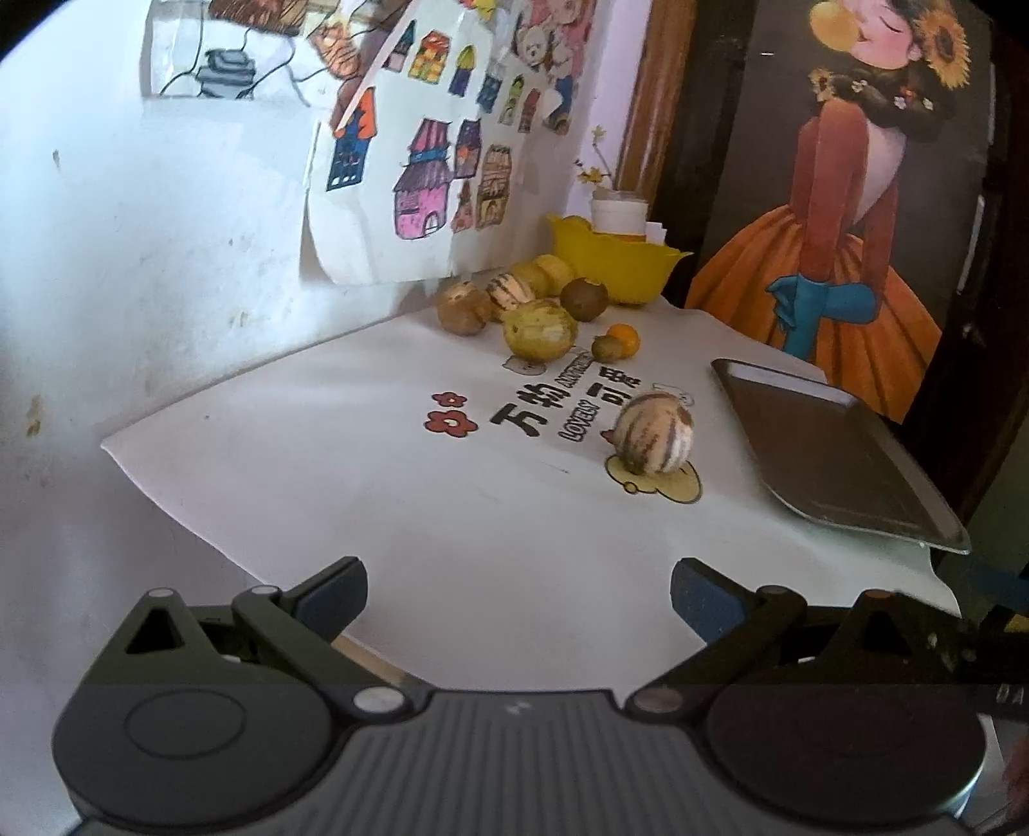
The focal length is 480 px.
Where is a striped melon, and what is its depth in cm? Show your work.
Location: (655, 425)
Edges: (648, 392), (657, 473)
Size in the image = sqrt((657 - 648)^2 + (473 - 392)^2) = 81 px
True size ≈ 4.6 cm
Distance from the camera = focal length * true size / size in the image = 480 * 4.6 / 81 = 27.3 cm
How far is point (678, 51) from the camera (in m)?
0.555
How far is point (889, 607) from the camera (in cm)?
7.1
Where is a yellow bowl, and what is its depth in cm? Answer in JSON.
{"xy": [634, 271], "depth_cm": 60.5}
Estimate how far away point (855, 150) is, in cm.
65.0
